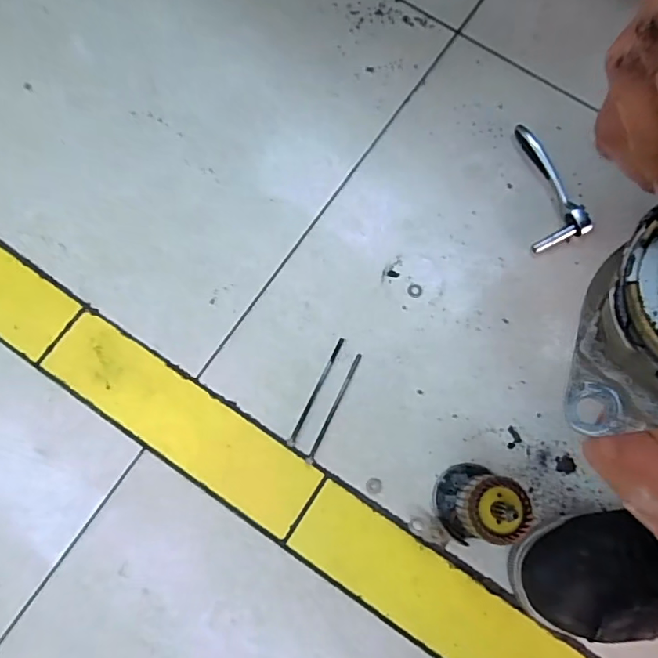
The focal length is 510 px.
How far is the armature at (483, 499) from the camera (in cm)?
43.9
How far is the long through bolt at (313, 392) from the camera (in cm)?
51.2
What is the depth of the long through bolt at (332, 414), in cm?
50.4
